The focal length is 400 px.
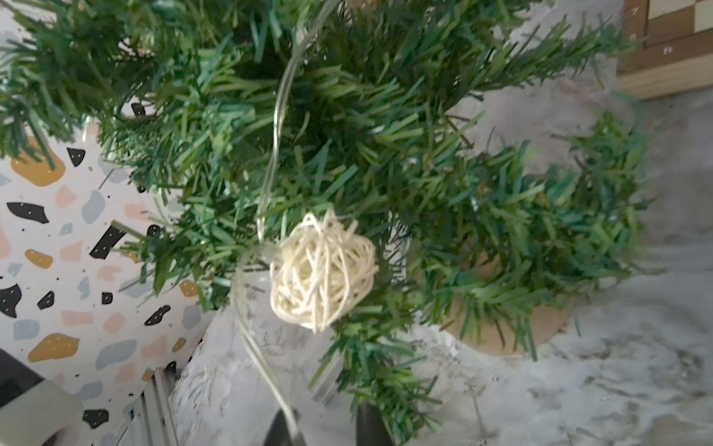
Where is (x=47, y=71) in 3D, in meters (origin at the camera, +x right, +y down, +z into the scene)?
(-0.105, -0.048, 0.126)

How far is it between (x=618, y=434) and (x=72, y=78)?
0.302 metres

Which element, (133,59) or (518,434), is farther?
(518,434)

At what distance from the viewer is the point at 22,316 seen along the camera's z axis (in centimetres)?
53.9

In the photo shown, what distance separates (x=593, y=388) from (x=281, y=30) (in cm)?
25.2

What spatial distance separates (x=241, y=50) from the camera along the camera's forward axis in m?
0.125

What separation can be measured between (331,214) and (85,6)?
0.367 feet

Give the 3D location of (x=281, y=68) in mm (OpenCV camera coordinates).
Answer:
(-26, -50, 135)

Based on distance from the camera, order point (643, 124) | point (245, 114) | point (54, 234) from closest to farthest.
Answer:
point (245, 114), point (643, 124), point (54, 234)

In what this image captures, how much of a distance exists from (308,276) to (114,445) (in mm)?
702

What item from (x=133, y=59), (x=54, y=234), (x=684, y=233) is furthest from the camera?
(x=54, y=234)

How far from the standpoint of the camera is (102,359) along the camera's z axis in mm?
609

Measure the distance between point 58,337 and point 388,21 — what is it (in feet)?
2.117

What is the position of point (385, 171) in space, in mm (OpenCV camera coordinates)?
(10, -18, 150)

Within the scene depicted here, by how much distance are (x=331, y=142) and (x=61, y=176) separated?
1.836ft

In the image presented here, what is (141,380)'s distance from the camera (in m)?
0.647

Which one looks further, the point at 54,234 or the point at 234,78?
the point at 54,234

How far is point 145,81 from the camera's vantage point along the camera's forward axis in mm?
147

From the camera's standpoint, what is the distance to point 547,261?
6.42 inches

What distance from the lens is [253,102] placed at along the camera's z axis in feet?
0.412

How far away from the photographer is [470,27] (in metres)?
0.170

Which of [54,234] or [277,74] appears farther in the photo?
[54,234]

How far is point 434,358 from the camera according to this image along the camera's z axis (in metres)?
0.328
